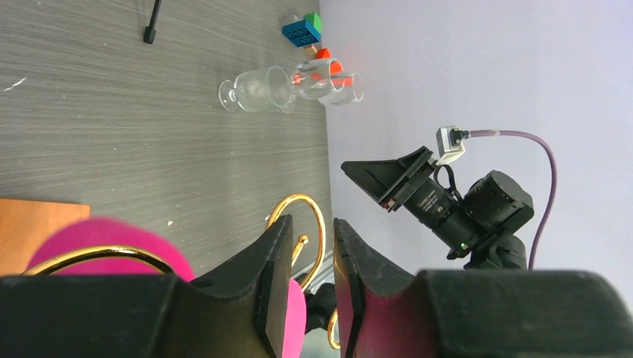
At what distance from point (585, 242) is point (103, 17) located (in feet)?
3.127

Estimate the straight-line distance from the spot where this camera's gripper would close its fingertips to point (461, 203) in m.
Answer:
0.353

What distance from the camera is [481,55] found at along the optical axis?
73.1 cm

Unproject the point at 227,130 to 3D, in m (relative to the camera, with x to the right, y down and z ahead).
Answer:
(-0.162, -0.090, 0.584)

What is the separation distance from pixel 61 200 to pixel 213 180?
224mm

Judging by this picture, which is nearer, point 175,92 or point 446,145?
point 446,145

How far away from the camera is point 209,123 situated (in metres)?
0.548

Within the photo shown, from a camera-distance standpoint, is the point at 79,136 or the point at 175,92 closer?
the point at 79,136

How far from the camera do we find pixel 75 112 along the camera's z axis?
1.233ft

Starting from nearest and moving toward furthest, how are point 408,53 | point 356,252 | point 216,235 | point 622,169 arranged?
1. point 356,252
2. point 216,235
3. point 622,169
4. point 408,53

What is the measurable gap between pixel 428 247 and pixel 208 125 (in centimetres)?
62.4

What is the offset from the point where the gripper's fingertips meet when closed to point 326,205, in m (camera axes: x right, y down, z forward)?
(0.031, 0.054, 0.754)

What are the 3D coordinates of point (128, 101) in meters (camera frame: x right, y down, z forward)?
(-0.253, -0.106, 0.431)

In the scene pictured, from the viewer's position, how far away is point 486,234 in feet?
1.392

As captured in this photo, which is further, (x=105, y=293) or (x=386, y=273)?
(x=386, y=273)

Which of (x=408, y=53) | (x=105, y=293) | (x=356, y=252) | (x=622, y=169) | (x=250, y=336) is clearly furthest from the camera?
(x=408, y=53)

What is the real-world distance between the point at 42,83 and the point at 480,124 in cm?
79.2

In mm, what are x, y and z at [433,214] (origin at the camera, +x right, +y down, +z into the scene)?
(161, 48, 443)

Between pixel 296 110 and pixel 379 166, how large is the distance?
37.7 cm

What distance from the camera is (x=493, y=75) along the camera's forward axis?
0.725 meters

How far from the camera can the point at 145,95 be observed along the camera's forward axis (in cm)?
45.1

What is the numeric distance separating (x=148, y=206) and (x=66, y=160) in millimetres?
117

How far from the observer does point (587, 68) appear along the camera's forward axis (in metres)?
0.645

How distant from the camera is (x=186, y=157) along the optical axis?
50.8 centimetres

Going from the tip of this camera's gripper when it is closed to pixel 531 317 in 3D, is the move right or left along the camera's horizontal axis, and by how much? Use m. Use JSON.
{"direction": "right", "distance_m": 0.024}

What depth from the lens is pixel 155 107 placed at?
0.464m

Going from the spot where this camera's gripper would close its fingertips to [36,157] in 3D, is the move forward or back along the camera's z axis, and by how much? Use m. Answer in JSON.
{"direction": "forward", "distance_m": 0.194}
